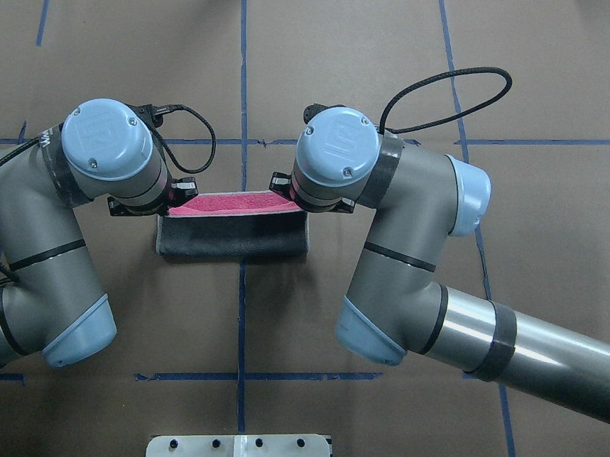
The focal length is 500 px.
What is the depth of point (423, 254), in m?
0.485
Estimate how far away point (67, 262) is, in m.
0.479
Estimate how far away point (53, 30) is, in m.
0.977
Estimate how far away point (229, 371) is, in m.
0.760
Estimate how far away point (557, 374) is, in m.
0.467
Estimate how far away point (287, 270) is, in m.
0.814
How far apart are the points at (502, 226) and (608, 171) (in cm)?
23.3
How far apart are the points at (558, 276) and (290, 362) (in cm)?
46.4
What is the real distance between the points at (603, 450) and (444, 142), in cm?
52.9
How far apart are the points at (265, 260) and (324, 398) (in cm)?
22.9
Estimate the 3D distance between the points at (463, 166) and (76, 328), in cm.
41.0
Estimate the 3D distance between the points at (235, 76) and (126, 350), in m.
0.524
